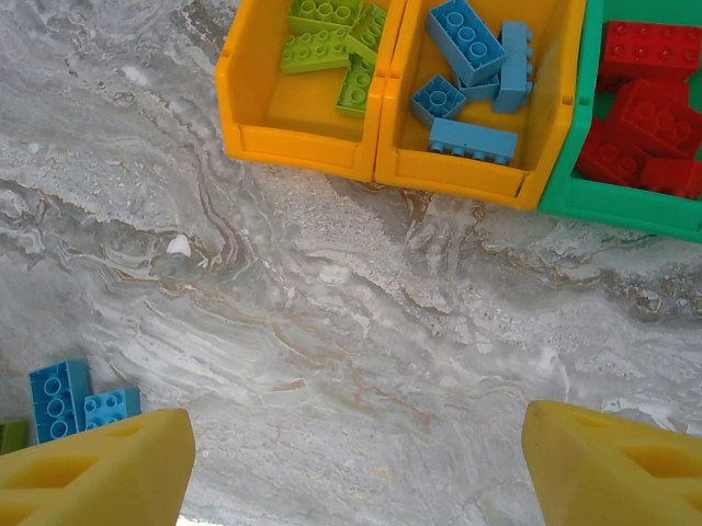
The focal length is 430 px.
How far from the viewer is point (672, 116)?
300mm

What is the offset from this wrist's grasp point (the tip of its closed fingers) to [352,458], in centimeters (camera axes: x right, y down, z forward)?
(-0.1, 10.6, 21.4)

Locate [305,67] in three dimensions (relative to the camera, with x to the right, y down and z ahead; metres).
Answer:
(-0.040, -0.169, 0.367)

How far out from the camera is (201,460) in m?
0.316

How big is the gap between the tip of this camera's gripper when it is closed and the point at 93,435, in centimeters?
5.1

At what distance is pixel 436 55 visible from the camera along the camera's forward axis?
0.368m

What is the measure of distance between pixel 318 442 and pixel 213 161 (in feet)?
0.812

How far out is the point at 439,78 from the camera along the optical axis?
13.47 inches

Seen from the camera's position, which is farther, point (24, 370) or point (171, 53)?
point (171, 53)

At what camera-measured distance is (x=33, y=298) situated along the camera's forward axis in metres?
0.358

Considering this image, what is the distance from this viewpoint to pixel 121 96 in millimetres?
397

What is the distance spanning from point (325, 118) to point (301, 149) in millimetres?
61

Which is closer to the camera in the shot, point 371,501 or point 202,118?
point 371,501

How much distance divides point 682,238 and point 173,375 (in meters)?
0.386

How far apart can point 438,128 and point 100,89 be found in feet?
1.048

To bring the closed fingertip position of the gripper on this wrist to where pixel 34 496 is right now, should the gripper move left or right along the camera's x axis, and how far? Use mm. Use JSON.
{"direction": "left", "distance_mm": 45}

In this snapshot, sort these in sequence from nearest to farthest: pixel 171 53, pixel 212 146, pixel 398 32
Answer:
1. pixel 398 32
2. pixel 212 146
3. pixel 171 53

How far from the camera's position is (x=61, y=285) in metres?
0.358

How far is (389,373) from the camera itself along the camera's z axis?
31.9 centimetres

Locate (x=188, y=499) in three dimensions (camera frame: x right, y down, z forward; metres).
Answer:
(-0.120, 0.173, 0.311)

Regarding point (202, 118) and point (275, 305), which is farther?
point (202, 118)

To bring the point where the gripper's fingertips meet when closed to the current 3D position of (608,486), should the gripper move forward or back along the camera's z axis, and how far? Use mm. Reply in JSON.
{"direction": "back", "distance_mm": 29}

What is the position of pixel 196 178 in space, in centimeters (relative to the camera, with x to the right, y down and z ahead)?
(-13.5, -7.4, 37.0)

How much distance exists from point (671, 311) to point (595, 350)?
64 millimetres

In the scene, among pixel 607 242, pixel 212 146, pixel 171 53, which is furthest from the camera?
pixel 171 53

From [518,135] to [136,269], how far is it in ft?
1.100

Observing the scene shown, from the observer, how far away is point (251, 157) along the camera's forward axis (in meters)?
0.336
